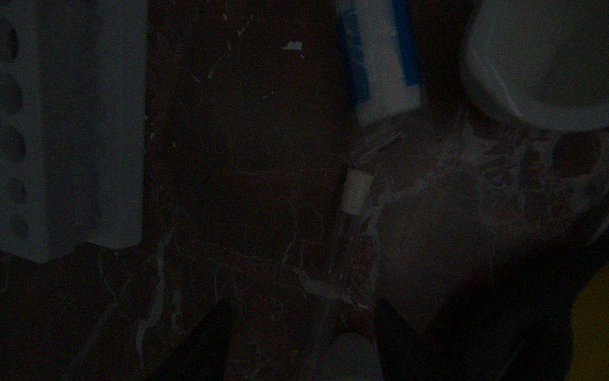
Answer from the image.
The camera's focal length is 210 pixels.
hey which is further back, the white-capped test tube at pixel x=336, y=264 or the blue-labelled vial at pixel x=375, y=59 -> The white-capped test tube
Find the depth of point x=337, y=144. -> 5.0 inches
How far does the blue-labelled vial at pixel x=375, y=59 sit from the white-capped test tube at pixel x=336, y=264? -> 4.3 inches
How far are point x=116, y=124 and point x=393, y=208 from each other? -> 6.9 inches
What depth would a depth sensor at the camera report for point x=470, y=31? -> 3.1 inches
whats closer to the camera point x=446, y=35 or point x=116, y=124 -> Point x=446, y=35
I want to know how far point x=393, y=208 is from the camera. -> 5.0 inches
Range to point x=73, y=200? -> 4.6 inches
